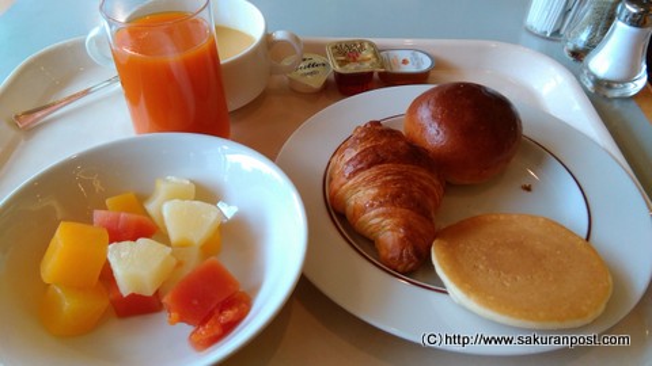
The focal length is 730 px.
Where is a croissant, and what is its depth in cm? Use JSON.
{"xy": [387, 193], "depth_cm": 44.1}
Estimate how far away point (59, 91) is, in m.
0.585
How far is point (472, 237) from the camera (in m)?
0.429
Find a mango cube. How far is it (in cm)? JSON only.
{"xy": [75, 255], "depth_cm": 38.5}
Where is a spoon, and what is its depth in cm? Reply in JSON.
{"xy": [56, 105], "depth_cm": 56.4}
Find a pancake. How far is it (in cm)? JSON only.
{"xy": [522, 271], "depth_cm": 40.7}
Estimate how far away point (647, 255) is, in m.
0.426
